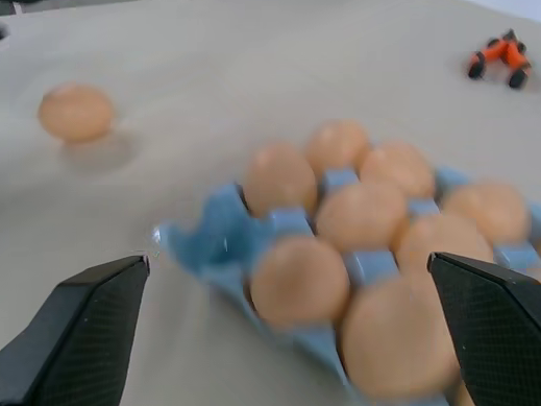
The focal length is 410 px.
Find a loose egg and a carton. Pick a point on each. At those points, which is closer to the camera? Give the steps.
Loose egg: pixel (76, 112), depth ~ 28.9 cm
Carton: pixel (216, 238), depth ~ 21.5 cm
Depths: 21.5 < 28.9
Closer to the camera: carton
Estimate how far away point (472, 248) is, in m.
0.175
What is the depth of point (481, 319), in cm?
8.0
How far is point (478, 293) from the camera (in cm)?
8.1
